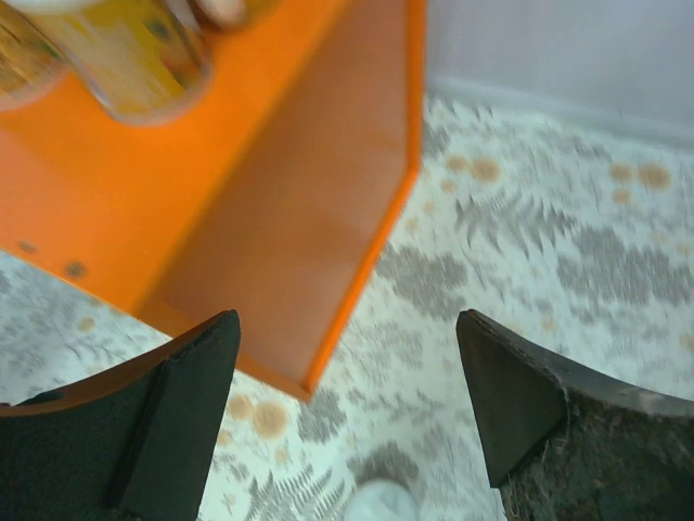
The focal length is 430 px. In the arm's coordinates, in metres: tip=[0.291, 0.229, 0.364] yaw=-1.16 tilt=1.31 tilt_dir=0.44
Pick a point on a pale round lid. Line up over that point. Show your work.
Pale round lid: at (380, 499)
Spot straight below the gripper: (394, 417)
Gap right in the picture ≈ -0.014 m
Gap up in the picture ≈ -0.077 m
Picture right, in the arm's axes = (cos(yaw), sin(yaw)) = (cos(-1.16), sin(-1.16)) = (0.399, -0.917)
Picture up, in the arm's axes = (-sin(yaw), cos(yaw)) = (0.917, 0.399)
Move = gap right × picture right + gap up × picture up = -0.014 × (0.399, -0.917) + (-0.077) × (0.917, 0.399) = (-0.076, -0.018) m
Goal = tip + move = (0.291, 0.229) + (-0.076, -0.018) = (0.215, 0.211) m
Length of the move = √((-0.076)² + (-0.018)²) = 0.078 m
Already lined up (within 0.02 m)? 0.078 ≥ 0.02, so no
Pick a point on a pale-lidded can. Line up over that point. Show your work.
Pale-lidded can: at (136, 51)
Spot straight below the gripper: (394, 417)
Gap right in the picture ≈ -0.090 m
Gap up in the picture ≈ 0.117 m
Picture right, in the arm's axes = (cos(yaw), sin(yaw)) = (cos(-1.16), sin(-1.16)) = (0.399, -0.917)
Picture up, in the arm's axes = (-sin(yaw), cos(yaw)) = (0.917, 0.399)
Move = gap right × picture right + gap up × picture up = -0.090 × (0.399, -0.917) + 0.117 × (0.917, 0.399) = (0.071, 0.129) m
Goal = tip + move = (0.291, 0.229) + (0.071, 0.129) = (0.362, 0.358) m
Length of the move = √(0.071² + 0.129²) = 0.147 m
Already lined up (within 0.02 m)? 0.147 ≥ 0.02, so no
